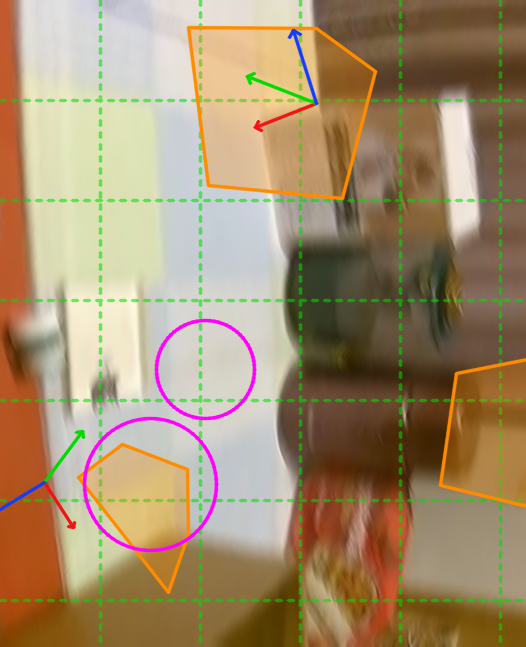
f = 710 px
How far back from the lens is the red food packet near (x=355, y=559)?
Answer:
72.6 cm
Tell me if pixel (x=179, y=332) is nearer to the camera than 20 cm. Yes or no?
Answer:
no
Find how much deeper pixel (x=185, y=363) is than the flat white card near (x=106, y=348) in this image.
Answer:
8.6 cm
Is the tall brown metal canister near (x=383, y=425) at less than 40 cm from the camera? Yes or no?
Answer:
no
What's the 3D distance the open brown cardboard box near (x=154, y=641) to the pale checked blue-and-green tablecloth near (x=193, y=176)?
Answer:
36.9 cm
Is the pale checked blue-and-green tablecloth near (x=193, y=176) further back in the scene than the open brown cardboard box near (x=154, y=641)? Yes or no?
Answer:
yes
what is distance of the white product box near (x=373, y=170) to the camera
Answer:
64.8 cm
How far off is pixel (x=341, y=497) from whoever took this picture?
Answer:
75.1 cm
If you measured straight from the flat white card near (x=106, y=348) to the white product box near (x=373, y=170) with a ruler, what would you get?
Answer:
30.6 cm
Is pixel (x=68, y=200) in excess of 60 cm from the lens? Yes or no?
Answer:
no
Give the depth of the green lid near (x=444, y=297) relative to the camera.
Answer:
68.0 cm
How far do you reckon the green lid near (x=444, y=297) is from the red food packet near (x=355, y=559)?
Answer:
28.8 cm
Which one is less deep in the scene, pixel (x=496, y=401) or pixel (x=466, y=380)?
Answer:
pixel (x=466, y=380)
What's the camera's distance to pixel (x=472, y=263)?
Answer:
151.6 cm
